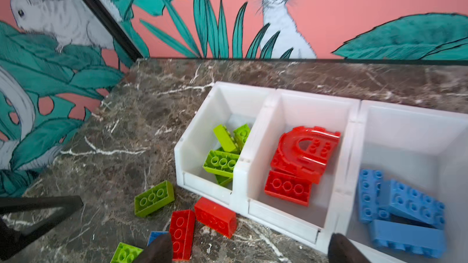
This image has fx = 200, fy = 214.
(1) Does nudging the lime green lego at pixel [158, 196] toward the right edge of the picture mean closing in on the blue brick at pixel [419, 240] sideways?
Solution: yes
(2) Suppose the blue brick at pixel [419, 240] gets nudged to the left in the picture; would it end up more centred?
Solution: yes
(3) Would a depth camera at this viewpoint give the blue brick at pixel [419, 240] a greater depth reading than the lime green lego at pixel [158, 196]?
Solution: no
